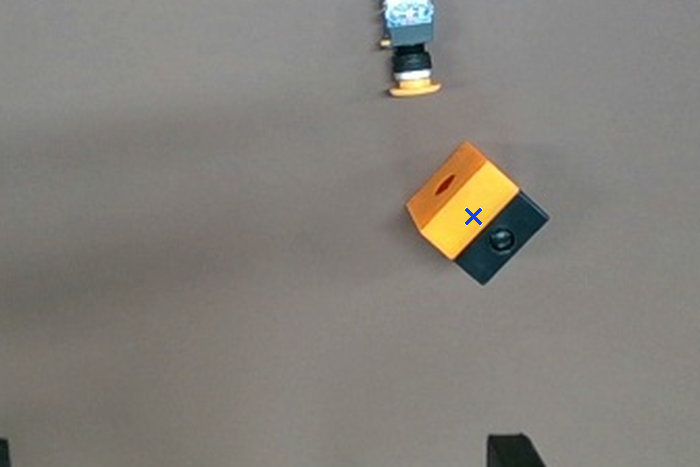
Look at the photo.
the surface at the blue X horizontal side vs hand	Right.
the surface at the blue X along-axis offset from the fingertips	41 cm.
